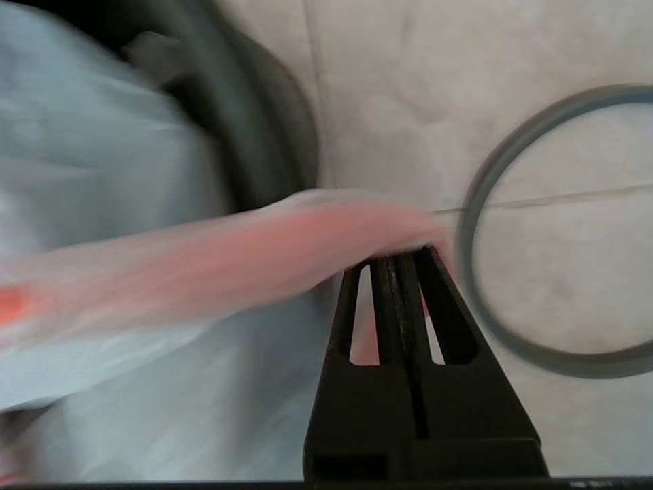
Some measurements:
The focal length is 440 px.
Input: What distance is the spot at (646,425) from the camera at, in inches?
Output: About 16.0 in from the camera.
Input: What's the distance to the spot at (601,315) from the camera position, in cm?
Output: It's 37.6 cm away.
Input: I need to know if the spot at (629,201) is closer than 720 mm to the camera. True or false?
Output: True
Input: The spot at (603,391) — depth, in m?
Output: Close to 0.401 m.
